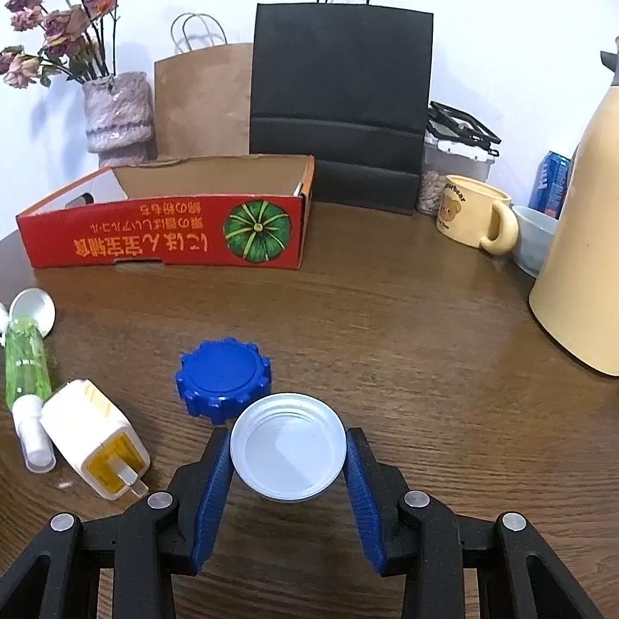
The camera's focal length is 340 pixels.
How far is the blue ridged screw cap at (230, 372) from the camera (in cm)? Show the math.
Real span ≈ 5.0 cm
Endpoints: (184, 403), (260, 353)
Apparent span = √((260 - 184)² + (403 - 353)²) = 91 px
Depth = focal length × real span / apparent span = 340 × 5.0 / 91 = 18.7 cm
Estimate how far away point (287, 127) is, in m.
0.404
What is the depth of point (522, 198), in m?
0.463
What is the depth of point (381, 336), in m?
0.230
